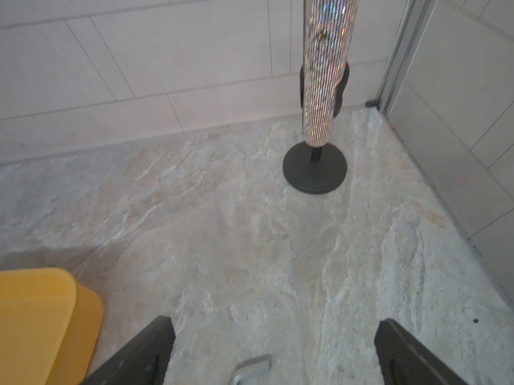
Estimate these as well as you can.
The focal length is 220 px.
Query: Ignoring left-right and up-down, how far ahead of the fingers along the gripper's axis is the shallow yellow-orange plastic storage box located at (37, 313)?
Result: Still 5.0 inches.
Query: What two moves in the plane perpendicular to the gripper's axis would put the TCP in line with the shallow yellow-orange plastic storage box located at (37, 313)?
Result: It's 12.5 inches left and 6.5 inches down.
